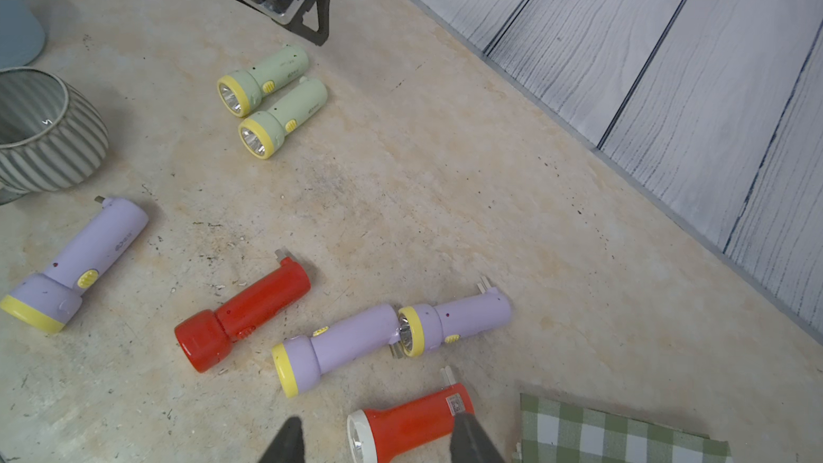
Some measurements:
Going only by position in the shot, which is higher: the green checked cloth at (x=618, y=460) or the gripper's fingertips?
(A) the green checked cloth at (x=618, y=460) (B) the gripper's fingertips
(B) the gripper's fingertips
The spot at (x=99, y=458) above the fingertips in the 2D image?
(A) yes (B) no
(B) no
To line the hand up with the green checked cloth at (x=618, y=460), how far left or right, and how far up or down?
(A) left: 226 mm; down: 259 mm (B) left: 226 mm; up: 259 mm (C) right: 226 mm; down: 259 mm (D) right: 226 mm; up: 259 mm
(C) right: 226 mm; down: 259 mm
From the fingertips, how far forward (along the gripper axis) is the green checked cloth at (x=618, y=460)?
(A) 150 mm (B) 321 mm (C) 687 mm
(A) 150 mm
